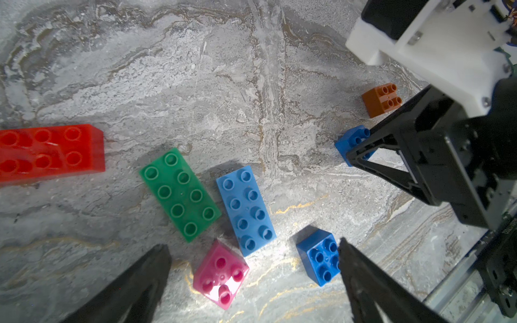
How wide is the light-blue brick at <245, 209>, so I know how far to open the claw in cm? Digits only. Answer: 3.2
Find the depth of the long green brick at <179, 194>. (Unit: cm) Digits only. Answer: 13.9
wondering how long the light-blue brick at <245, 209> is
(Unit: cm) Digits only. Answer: 6.3
